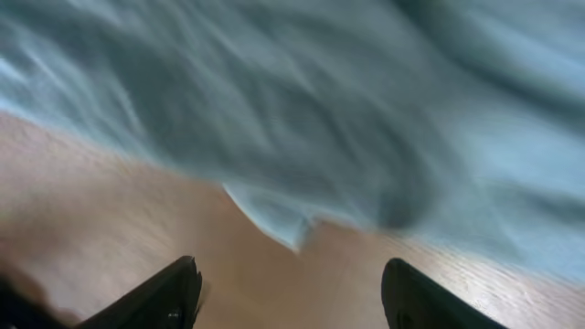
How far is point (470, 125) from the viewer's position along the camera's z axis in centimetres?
12.1

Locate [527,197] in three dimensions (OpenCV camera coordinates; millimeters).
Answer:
(87, 13, 107)

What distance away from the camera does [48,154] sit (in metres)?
0.186

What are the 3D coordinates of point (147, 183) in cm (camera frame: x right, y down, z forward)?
(-8.0, 1.1, 16.6)

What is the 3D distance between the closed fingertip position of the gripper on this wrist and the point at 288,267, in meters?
0.063

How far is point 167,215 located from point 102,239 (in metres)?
0.065

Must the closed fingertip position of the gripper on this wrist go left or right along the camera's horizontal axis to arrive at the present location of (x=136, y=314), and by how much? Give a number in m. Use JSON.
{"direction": "left", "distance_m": 0.031}

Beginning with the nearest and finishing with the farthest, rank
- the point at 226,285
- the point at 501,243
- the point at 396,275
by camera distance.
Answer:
the point at 396,275 < the point at 501,243 < the point at 226,285

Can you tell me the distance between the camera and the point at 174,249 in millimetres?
177

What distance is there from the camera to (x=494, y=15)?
9.3 cm

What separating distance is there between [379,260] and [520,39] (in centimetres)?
9.9

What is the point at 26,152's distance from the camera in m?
0.192

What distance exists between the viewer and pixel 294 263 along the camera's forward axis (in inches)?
6.00

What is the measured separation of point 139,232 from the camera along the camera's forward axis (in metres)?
0.183

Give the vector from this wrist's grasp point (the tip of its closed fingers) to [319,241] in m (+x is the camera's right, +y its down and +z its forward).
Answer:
(0.014, 0.003, 0.048)

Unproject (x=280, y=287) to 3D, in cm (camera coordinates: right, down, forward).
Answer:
(-0.5, 6.7, 16.1)

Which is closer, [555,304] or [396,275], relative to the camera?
[396,275]

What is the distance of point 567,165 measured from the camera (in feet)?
0.330

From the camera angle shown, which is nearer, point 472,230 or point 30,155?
point 472,230

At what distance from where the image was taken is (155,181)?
0.164m

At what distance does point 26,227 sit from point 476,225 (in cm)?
29.3

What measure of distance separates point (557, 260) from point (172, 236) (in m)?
0.182

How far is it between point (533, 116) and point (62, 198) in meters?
0.256

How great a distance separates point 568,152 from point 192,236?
171 mm

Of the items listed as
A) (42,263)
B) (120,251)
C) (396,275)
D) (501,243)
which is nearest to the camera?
(396,275)

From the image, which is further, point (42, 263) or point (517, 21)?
point (42, 263)

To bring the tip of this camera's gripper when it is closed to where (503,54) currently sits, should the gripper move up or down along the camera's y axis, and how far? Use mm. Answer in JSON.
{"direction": "up", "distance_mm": 70}
